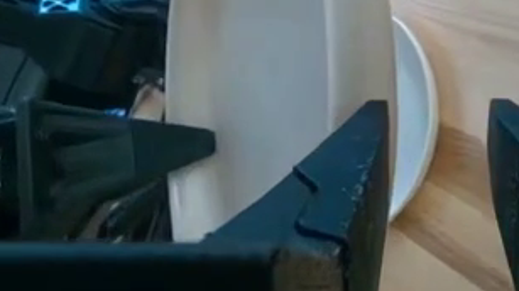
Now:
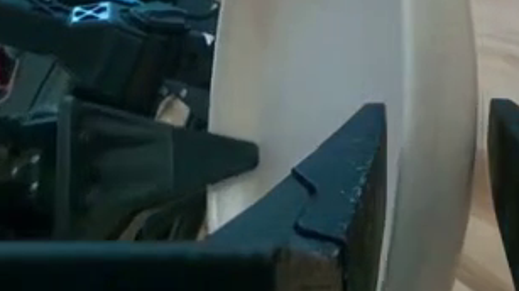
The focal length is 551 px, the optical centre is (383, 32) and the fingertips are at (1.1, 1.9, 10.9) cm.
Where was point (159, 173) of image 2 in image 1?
[121, 164]
